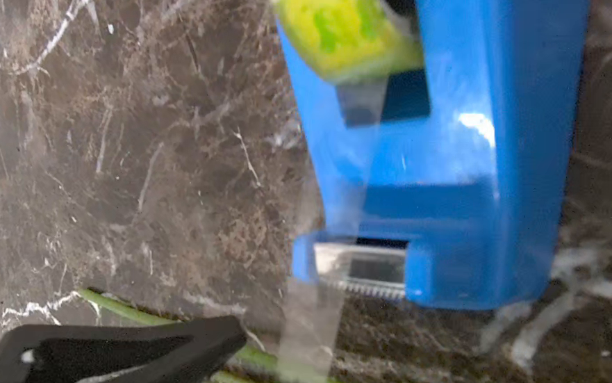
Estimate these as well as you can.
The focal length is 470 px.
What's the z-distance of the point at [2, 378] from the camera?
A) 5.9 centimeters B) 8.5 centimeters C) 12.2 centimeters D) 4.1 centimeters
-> C
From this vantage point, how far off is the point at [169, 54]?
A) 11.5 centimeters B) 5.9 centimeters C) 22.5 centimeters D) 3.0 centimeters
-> C
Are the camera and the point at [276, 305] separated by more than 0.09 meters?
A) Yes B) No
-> A
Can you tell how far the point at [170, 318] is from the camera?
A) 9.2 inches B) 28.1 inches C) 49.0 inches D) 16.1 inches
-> A
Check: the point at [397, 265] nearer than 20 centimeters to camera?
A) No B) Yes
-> B
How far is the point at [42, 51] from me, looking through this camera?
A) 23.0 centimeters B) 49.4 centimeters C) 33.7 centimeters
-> C
